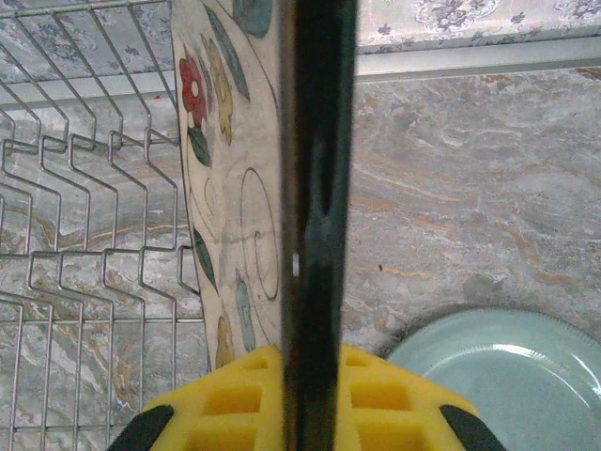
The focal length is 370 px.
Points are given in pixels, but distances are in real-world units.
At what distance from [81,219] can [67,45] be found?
0.155 metres

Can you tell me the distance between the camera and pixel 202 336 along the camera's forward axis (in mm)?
307

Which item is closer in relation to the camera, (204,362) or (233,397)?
(233,397)

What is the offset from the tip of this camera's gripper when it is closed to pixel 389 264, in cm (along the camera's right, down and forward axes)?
(7.2, -0.3, 21.4)

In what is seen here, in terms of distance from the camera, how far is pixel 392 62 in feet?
1.125

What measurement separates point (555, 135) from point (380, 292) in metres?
0.205

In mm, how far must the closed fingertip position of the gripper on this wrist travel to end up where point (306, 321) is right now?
49

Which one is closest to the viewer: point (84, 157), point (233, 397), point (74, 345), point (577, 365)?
point (233, 397)

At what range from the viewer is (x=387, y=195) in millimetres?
317

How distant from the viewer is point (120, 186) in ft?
1.092

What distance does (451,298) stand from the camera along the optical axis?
0.300 m

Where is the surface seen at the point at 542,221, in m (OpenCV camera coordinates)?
(0.202, -0.004, 0.305)

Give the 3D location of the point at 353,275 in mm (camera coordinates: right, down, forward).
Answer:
(43, 42, 307)

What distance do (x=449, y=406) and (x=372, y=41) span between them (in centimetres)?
34.4

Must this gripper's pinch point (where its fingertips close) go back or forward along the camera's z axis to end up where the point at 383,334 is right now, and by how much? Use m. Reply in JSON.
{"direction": "forward", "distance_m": 0.205}

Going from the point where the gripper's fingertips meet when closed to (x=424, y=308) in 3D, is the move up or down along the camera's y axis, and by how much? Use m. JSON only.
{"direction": "down", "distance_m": 0.032}

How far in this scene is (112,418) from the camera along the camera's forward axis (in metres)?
0.301

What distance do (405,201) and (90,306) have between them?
288mm

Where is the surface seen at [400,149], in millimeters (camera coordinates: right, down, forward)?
(87, -67, 323)

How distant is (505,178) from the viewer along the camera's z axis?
0.312m

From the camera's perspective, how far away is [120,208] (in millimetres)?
329

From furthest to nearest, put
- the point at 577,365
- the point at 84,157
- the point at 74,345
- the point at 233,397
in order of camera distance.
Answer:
the point at 84,157, the point at 74,345, the point at 577,365, the point at 233,397

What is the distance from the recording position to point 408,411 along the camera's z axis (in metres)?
0.067

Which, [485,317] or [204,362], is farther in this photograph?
[204,362]

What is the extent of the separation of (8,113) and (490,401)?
19.61 inches

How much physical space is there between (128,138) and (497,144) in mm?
331

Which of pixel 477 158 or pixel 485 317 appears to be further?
pixel 477 158
